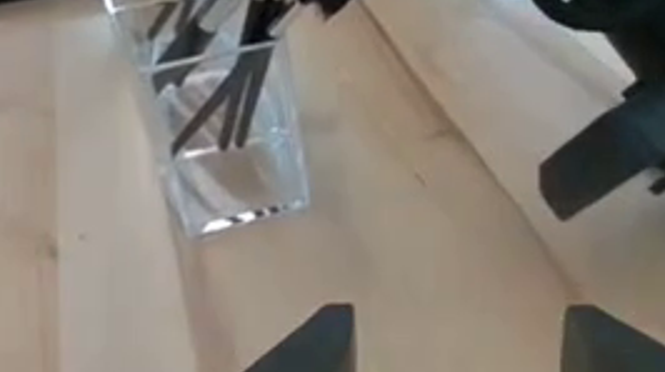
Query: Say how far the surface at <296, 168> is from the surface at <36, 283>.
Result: It's about 11.4cm.
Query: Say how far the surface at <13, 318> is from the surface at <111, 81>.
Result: It's about 18.2cm.
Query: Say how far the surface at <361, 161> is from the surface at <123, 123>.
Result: It's about 13.1cm.
